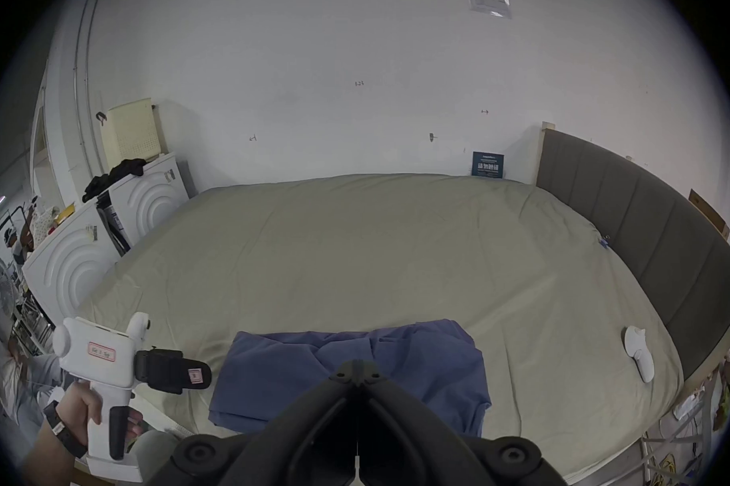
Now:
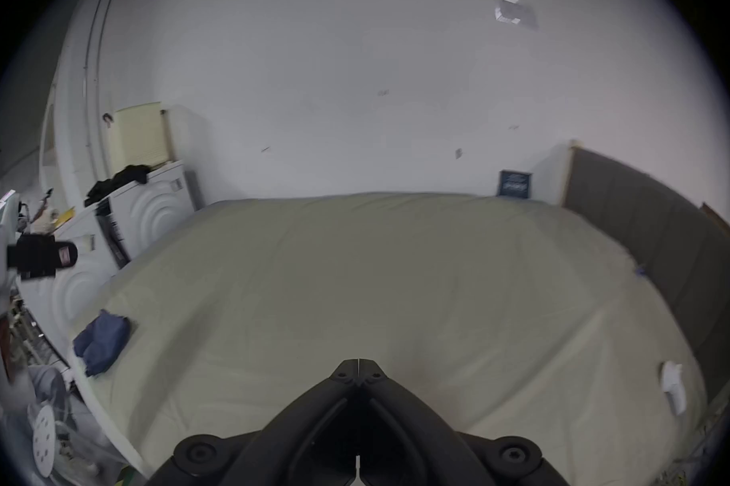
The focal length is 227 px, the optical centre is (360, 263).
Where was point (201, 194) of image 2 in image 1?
[193, 183]
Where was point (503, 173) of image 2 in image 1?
[476, 154]
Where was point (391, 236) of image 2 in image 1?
[362, 212]
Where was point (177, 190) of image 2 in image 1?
[171, 180]
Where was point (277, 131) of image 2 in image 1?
[263, 121]
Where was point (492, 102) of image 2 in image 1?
[464, 88]
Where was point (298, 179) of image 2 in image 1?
[284, 165]
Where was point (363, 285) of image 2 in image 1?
[333, 251]
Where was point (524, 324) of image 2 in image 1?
[469, 280]
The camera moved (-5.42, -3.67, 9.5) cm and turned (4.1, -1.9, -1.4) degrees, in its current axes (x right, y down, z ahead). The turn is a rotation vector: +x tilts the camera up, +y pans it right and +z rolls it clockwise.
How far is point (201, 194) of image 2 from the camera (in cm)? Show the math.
In image 1: (193, 183)
Lens distortion: too large to triangulate
Estimated depth ≈ 129.5 cm
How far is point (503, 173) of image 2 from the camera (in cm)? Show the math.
In image 1: (476, 154)
Lens distortion: too large to triangulate
Estimated depth ≈ 90.5 cm
